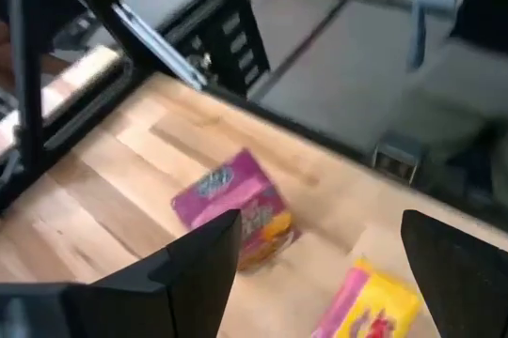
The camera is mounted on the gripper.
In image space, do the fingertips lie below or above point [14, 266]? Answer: Above.
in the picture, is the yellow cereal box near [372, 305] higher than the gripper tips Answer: No.
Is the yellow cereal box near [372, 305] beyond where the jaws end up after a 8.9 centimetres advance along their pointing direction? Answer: No.
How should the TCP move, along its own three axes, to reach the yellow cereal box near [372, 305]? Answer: Right: 3.1 centimetres; down: 7.3 centimetres; forward: 3.8 centimetres.
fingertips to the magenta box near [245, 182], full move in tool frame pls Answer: Left: 4.9 centimetres; down: 2.8 centimetres; forward: 11.0 centimetres.
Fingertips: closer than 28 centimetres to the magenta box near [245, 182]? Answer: Yes.
